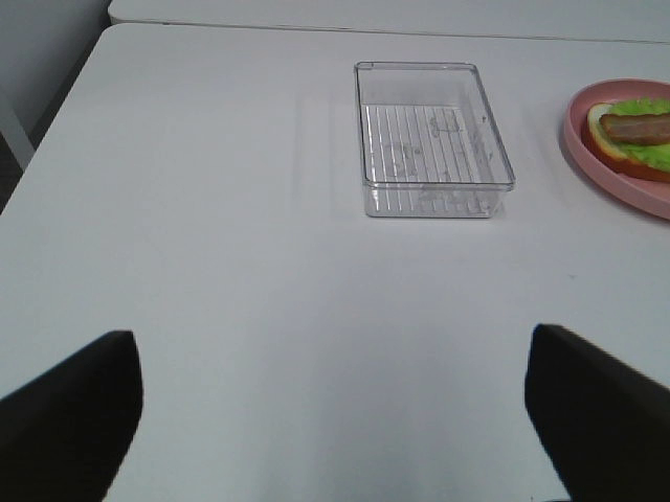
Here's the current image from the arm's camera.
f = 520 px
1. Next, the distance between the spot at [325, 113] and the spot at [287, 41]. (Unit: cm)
The segment joining the spot at [325, 113] and the spot at [287, 41] has a length of 15.7 centimetres.
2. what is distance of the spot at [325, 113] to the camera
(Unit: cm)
The camera depth at the spot at [325, 113] is 58.3 centimetres.
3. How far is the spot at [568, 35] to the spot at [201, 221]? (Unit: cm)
The actual distance between the spot at [568, 35] and the spot at [201, 221] is close to 56.8 centimetres.
